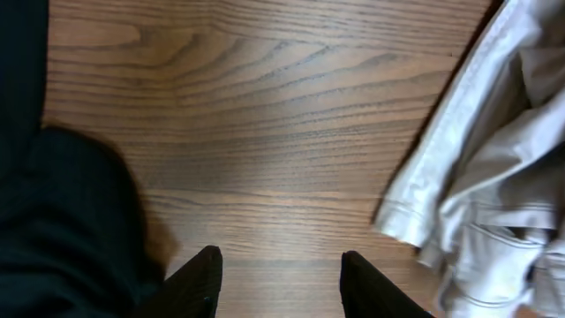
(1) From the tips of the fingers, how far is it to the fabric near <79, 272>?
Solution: roughly 21.3 centimeters
